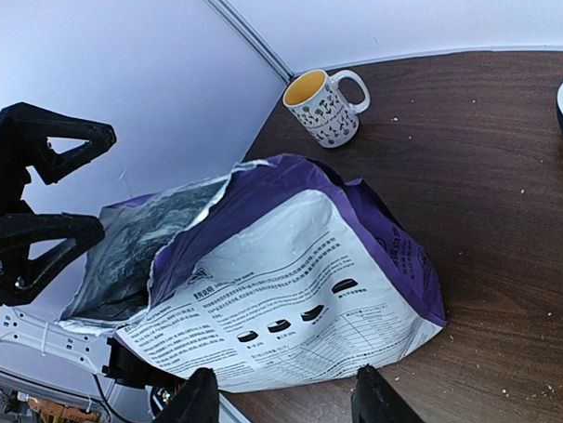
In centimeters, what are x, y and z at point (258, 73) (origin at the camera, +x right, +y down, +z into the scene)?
(-6.2, -37.6, 80.8)

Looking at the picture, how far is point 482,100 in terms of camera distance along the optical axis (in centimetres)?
40.1

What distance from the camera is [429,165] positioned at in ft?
1.364

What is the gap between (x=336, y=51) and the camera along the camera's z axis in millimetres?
681

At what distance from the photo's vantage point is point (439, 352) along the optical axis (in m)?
0.290

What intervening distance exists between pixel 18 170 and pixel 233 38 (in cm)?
71.2

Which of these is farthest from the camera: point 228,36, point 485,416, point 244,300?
point 228,36

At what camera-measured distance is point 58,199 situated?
517mm

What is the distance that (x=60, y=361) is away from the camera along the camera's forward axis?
54.1cm

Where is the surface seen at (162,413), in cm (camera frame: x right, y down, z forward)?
(-2.9, 5.0, 6.3)

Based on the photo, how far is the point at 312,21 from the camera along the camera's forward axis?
2.067 feet

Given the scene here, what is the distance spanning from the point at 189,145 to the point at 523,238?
2.197 feet

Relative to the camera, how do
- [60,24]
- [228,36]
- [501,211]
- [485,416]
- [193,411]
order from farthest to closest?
[228,36], [60,24], [501,211], [485,416], [193,411]

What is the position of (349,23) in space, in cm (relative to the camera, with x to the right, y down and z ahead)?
(14.7, -40.4, 58.6)

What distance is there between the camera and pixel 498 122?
368 mm

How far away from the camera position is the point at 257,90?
812 millimetres

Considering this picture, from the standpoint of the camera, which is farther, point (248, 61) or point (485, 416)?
point (248, 61)

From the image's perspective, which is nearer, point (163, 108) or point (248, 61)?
point (163, 108)

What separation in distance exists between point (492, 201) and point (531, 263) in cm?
9.5

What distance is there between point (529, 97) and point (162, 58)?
2.348 feet

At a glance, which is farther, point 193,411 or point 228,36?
point 228,36

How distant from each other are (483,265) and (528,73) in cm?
32.9

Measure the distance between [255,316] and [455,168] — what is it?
0.340 metres
